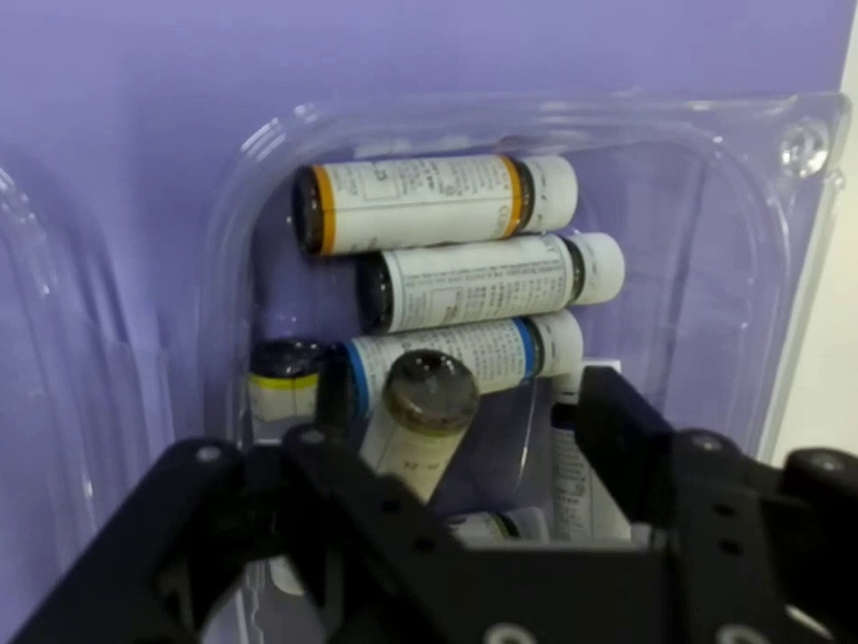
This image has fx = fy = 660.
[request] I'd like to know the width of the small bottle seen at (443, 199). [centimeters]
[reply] 2.3
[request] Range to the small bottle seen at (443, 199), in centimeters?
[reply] 17.1
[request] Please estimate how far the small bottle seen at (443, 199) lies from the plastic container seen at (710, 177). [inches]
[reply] 4.5
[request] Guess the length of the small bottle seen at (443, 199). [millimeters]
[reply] 80
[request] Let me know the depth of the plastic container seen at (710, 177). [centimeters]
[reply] 22.5
